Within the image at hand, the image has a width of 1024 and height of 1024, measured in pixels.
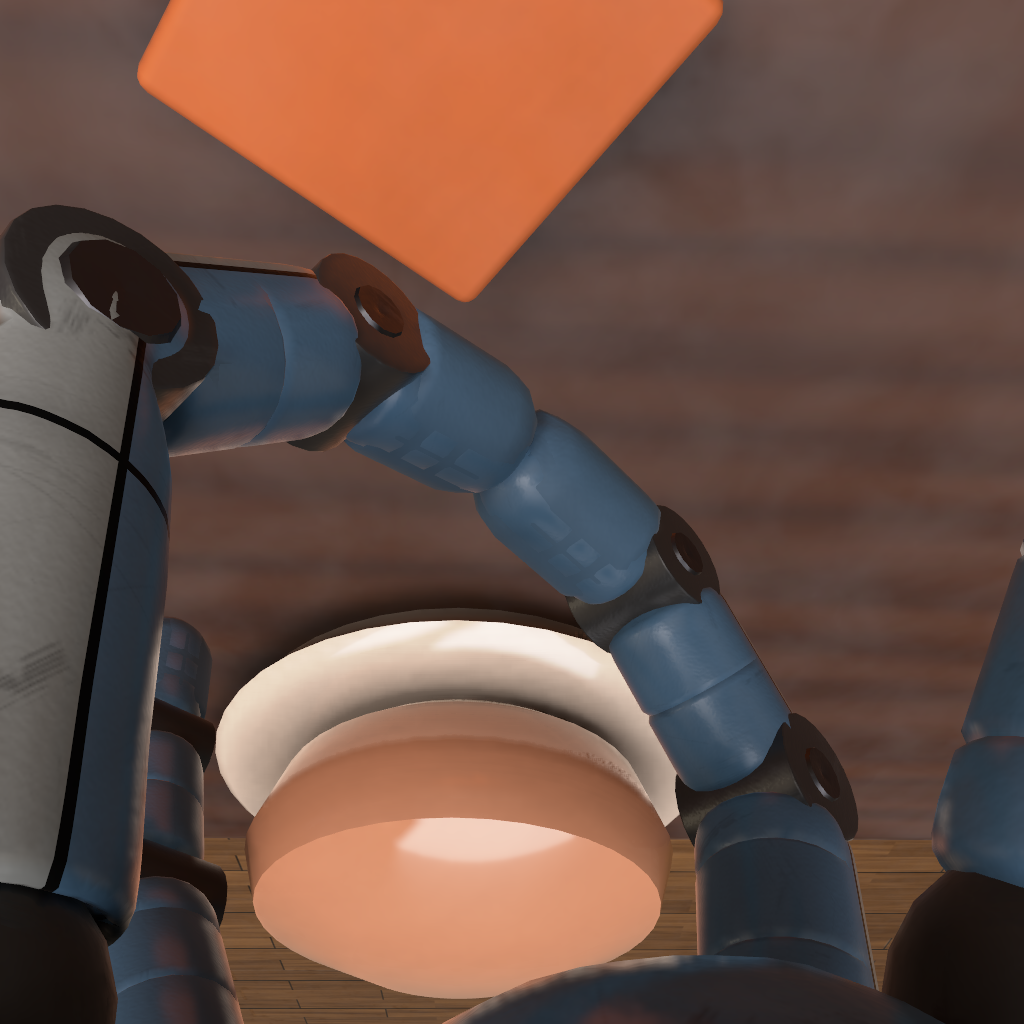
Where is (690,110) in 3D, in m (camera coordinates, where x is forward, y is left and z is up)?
(0.222, -0.042, 0.095)

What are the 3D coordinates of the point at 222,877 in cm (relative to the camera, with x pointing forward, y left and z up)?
(13.6, 4.2, -5.3)

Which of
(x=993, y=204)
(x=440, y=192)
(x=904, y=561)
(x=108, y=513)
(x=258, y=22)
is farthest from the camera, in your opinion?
(x=904, y=561)

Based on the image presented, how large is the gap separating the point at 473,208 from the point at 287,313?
14.0 cm

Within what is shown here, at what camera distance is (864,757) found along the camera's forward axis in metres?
0.42

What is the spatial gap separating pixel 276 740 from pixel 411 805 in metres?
0.09

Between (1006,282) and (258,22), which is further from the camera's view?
(1006,282)

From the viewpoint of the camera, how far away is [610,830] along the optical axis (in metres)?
0.33

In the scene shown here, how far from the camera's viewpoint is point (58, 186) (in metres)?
0.23

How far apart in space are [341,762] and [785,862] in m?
0.24

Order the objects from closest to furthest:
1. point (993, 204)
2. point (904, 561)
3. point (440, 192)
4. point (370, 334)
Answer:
point (370, 334) < point (440, 192) < point (993, 204) < point (904, 561)

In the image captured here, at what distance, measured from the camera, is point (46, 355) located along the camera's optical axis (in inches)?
2.54

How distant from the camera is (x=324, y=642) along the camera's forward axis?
13.44 inches

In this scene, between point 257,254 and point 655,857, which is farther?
point 655,857

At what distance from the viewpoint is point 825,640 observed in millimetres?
365

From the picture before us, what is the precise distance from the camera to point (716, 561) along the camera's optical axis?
0.33m

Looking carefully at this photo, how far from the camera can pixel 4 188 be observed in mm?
235

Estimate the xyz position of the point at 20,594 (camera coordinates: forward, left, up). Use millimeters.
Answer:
(53, 28, -5)

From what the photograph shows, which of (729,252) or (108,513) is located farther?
(729,252)

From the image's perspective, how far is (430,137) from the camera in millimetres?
207

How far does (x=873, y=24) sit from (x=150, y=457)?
206 millimetres

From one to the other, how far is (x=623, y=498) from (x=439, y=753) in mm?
216

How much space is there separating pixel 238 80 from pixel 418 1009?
10.489 feet
